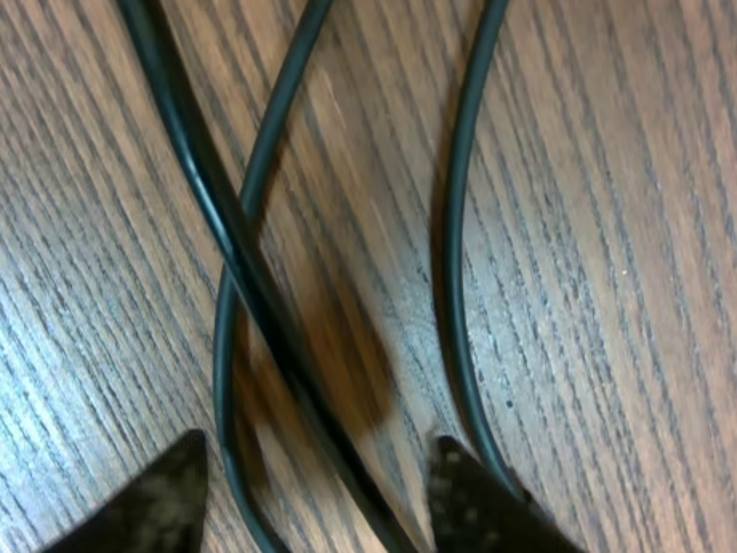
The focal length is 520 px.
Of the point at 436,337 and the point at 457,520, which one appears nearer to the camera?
the point at 457,520

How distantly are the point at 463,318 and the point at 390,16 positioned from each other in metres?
0.061

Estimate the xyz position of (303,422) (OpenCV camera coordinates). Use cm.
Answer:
(-1.4, 3.2, 11.3)

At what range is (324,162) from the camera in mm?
101

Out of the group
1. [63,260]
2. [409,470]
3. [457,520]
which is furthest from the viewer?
[409,470]

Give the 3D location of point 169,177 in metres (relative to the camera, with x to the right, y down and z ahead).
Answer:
(-0.039, -0.019, 0.097)

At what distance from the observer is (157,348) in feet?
0.342

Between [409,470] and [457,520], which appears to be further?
[409,470]

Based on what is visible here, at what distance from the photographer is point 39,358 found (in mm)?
101

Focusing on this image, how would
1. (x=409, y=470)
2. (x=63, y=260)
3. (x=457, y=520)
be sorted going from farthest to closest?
(x=409, y=470), (x=63, y=260), (x=457, y=520)

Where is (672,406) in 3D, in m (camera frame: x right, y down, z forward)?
(0.071, 0.030, 0.127)

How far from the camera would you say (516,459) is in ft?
0.405

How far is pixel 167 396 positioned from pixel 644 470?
113mm

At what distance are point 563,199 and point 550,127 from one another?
0.015 meters

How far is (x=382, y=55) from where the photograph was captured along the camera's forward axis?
9.9cm

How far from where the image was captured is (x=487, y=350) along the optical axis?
11.6cm

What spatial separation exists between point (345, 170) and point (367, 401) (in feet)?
0.163

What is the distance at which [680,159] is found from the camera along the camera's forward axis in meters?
0.113

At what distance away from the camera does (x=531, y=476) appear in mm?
125

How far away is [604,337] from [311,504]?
76 mm

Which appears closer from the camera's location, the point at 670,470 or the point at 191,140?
the point at 191,140

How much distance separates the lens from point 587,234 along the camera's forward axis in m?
0.114

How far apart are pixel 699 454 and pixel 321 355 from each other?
95 millimetres
